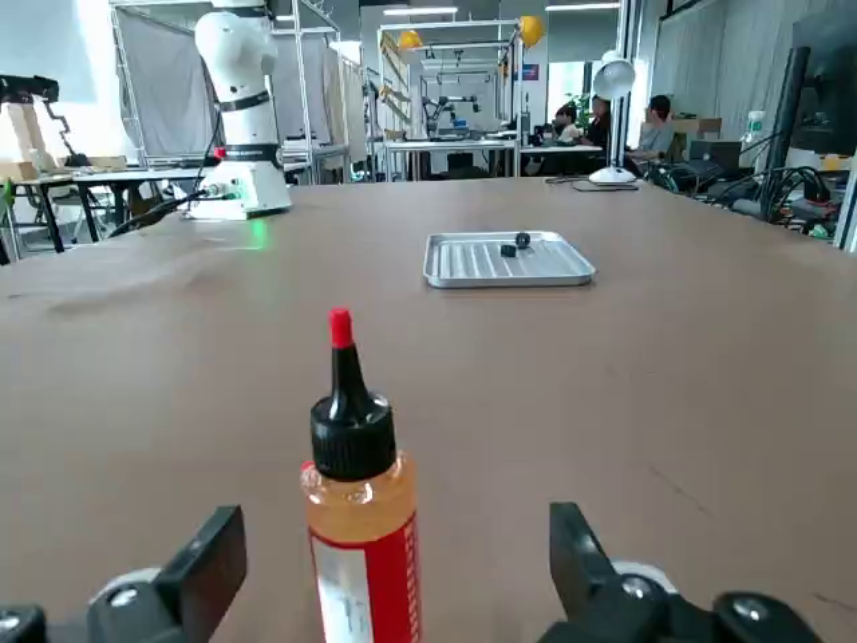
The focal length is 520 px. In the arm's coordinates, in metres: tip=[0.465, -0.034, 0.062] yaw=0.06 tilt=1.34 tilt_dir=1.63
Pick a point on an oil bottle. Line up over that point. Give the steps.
Oil bottle: pixel (355, 509)
Going straight down, the gripper lands at: (402, 505)
Error right in the picture ≈ -0.011 m
Error up in the picture ≈ -0.017 m
Picture right, in the arm's axes = (cos(yaw), sin(yaw)) = (cos(0.06), sin(0.06)) = (0.998, 0.060)
Picture up, in the arm's axes = (-sin(yaw), cos(yaw)) = (-0.060, 0.998)
Move = error right · picture right + error up · picture up = -0.011 · (0.998, 0.060) + (-0.017) · (-0.060, 0.998) = (-0.010, -0.018) m
Target = tip + move = (0.465, -0.034) + (-0.010, -0.018) = (0.455, -0.052) m
Length of the move = √((-0.010)² + (-0.018)²) = 0.021 m
Lined up to begin with (within 0.02 m)? 0.021 ≥ 0.02, so no
